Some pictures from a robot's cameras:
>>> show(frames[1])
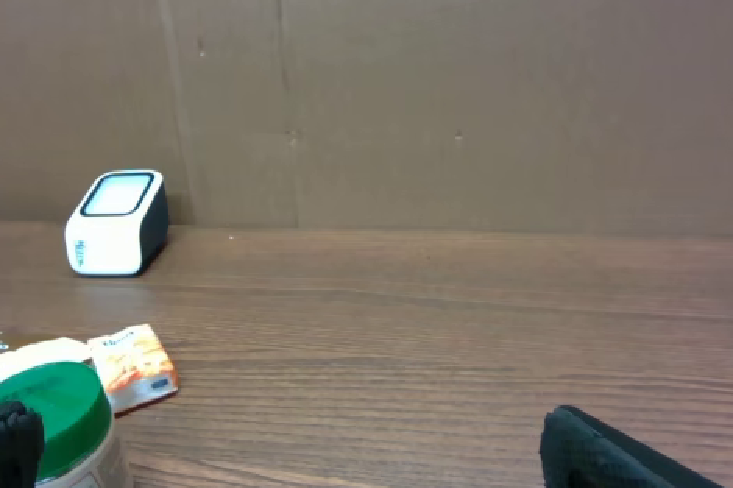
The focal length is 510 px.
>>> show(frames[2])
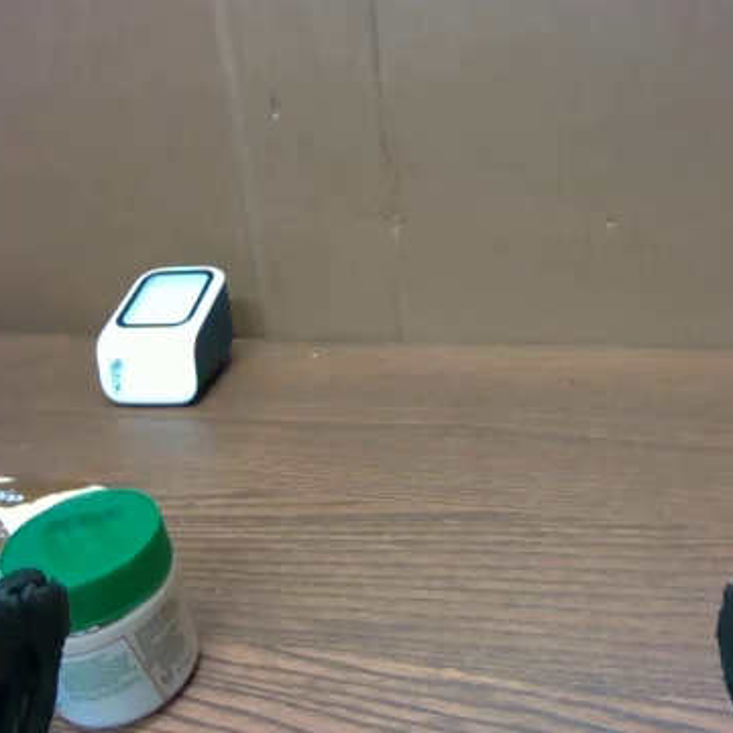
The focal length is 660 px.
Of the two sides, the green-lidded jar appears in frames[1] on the left.
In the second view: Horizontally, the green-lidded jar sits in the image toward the left.
